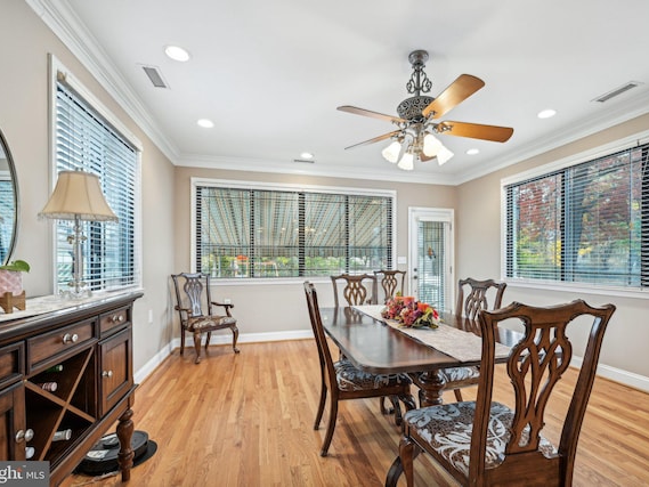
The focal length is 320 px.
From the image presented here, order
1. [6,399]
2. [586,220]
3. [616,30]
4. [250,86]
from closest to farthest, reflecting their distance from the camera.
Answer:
[6,399] → [616,30] → [250,86] → [586,220]

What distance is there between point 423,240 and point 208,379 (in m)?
3.81

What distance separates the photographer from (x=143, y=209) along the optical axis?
3.30 metres

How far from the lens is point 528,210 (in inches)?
159

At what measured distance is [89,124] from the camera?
2.38 m

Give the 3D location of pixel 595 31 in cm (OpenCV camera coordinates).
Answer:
(173, -135, 197)

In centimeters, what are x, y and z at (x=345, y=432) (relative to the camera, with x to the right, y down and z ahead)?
(15, 132, 222)

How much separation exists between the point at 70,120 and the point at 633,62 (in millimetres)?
3976

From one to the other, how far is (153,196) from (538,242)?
4.62 m

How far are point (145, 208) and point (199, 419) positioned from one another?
6.99ft

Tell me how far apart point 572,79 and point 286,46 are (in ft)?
7.47

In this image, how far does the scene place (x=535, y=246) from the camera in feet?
12.9

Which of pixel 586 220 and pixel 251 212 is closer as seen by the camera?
pixel 586 220

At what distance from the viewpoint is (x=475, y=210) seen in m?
4.99

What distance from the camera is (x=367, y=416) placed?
245 cm

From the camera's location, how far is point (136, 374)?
3132 millimetres

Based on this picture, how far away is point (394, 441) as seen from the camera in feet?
6.90

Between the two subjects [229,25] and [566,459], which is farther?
[229,25]

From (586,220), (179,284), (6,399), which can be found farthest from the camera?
(179,284)

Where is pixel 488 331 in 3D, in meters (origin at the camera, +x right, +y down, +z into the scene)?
(0.54, 0.29, 1.02)

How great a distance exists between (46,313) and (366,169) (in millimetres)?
4421

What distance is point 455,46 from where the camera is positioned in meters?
2.11

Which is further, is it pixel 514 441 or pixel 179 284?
pixel 179 284
